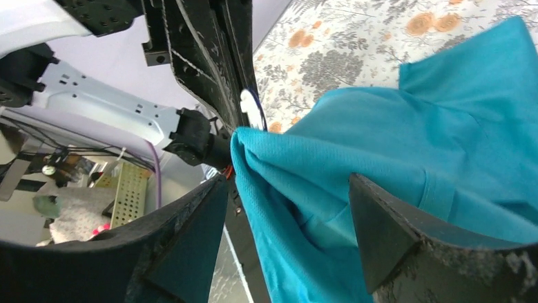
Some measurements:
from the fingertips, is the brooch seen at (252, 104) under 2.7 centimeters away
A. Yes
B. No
B.
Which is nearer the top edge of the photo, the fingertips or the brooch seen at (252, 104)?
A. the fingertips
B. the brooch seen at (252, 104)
B.
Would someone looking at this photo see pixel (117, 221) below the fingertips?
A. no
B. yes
B.
